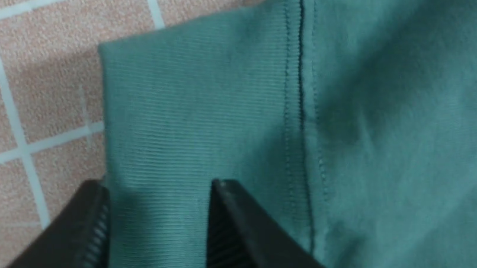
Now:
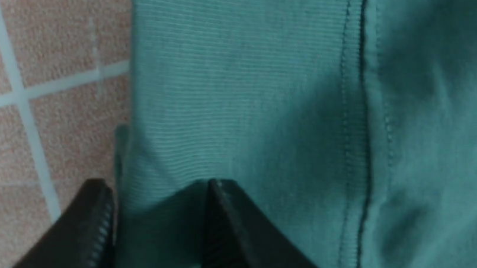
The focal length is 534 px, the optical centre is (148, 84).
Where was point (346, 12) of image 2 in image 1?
[287, 73]
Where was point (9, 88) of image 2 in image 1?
[15, 145]
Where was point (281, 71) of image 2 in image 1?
[235, 123]
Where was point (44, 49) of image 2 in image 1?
[43, 112]
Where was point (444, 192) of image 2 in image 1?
[380, 221]
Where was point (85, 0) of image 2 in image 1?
[75, 71]
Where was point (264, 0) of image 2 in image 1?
[216, 66]
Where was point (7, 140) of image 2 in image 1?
[14, 188]
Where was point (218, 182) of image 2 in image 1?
on the gripper
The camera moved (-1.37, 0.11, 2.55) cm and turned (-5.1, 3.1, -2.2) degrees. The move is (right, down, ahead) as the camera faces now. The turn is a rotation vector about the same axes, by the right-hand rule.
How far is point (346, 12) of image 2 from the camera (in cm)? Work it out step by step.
Same point in image 1: (287, 73)
Lens distortion: small
Corrected for the turn = (287, 73) rotated by (5.1, -3.1, 2.2) degrees = (258, 30)
Parallax in x = 258 − 346 = -88 px
Pixels from centre = 258 − 148 = 110 px
Depth = (focal length × move right − pixels from centre × move ahead) ÷ parallax = (534 × (-1.37) − 110 × 2.55) ÷ (-88) = (-731.58 − 280.5) ÷ (-88) = -1012.08 ÷ (-88) = 11.5 cm
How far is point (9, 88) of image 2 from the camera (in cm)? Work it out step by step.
Same point in image 1: (15, 145)
Lens distortion: small
Corrected for the turn = (15, 145) rotated by (5.1, -3.1, 2.2) degrees = (-17, 92)
Parallax in x = -17 − 9 = -26 px
Pixels from centre = -17 − 148 = -165 px
Depth = (focal length × move right − pixels from centre × move ahead) ÷ parallax = (534 × (-1.37) − (-165) × 2.55) ÷ (-26) = (-731.58 − (-420.75)) ÷ (-26) = -310.83 ÷ (-26) = 12.0 cm
